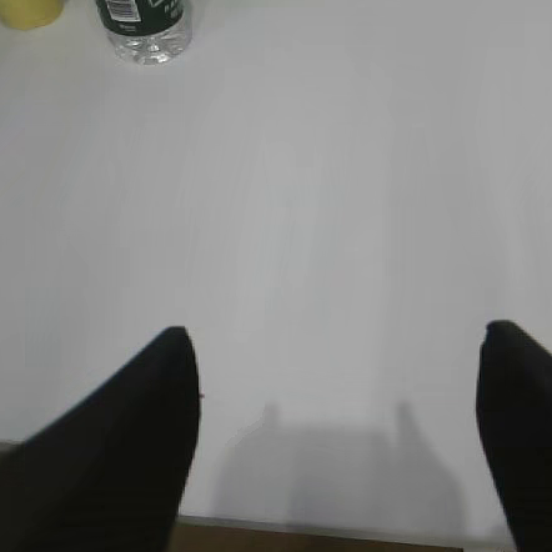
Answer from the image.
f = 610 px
left or right from the gripper to the cestbon:
Left
Cam-frame gripper up/down to face the cestbon:
Up
TCP to the cestbon along tool axis:
30.6 cm
